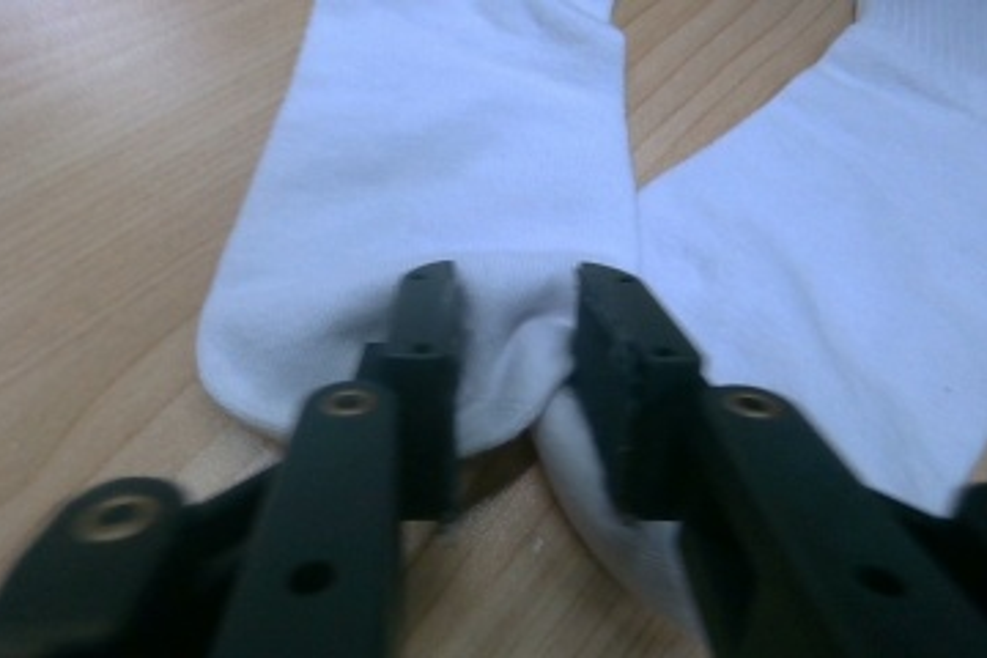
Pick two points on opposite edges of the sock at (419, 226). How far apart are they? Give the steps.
Actual size ≈ 8.0 cm
Opposite edges: (237, 226), (631, 226)
Size in the image = 631 - 237 = 394 px
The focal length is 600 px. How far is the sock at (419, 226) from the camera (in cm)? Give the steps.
Distance = focal length * actual size / size in the image = 600 * 8.0 / 394 = 12.2 cm
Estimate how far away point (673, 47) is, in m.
0.163
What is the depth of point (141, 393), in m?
0.112
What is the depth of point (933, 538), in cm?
6.3
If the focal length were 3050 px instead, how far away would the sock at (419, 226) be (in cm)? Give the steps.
Distance = focal length * actual size / size in the image = 3050 * 8.0 / 394 = 61.9 cm
